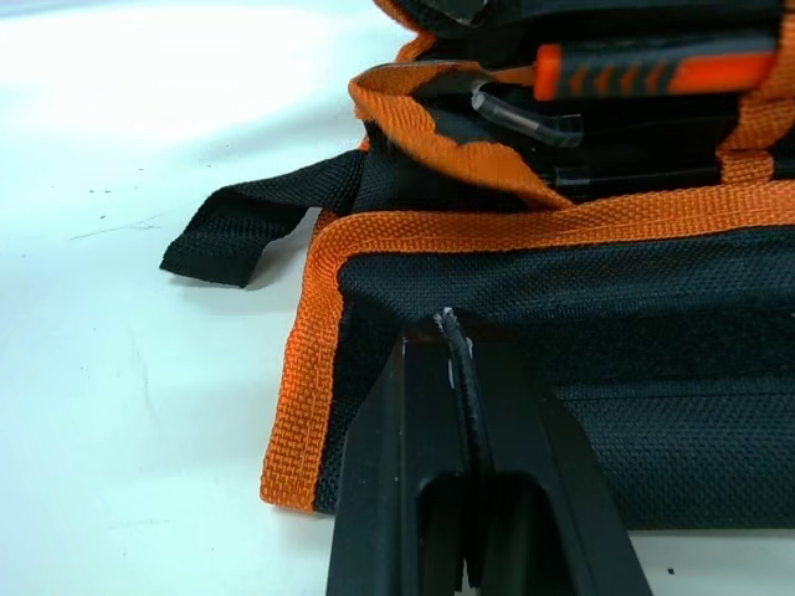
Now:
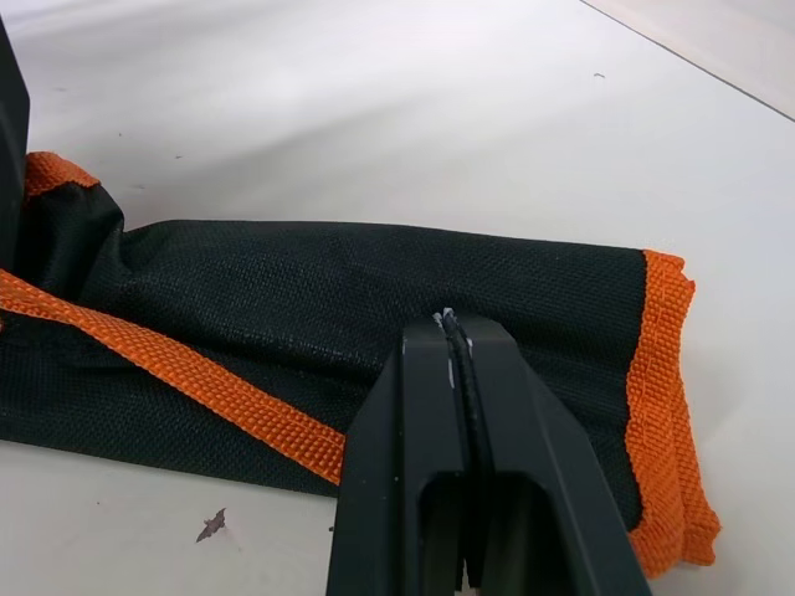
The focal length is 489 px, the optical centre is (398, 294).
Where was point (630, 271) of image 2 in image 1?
moved
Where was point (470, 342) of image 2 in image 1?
on the gripper
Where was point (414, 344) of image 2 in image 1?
on the gripper
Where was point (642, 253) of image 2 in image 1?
out of view
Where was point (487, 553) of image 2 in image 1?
on the gripper
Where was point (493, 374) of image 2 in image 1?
on the gripper
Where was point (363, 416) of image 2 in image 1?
on the gripper
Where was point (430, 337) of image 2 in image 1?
on the gripper
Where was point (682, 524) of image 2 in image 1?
out of view
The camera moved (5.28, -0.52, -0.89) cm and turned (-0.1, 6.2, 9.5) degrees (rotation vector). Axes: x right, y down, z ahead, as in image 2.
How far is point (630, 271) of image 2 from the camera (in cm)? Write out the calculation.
Same point in image 1: it moved, so can't triangulate
Depth by eye ≈ 10.4 cm
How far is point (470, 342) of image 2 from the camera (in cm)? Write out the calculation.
Same point in image 1: it moves with the camera, so can't triangulate
Depth by eye ≈ 7.5 cm
